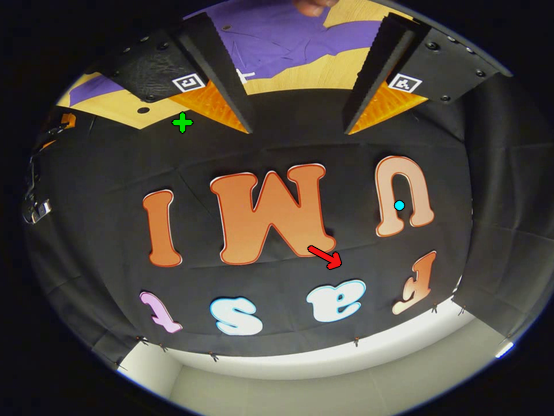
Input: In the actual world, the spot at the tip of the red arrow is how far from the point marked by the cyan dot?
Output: 328 millimetres.
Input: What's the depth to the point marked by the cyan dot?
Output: 566 millimetres.
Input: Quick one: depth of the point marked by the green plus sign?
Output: 617 millimetres.
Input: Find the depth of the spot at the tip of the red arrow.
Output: 585 millimetres.
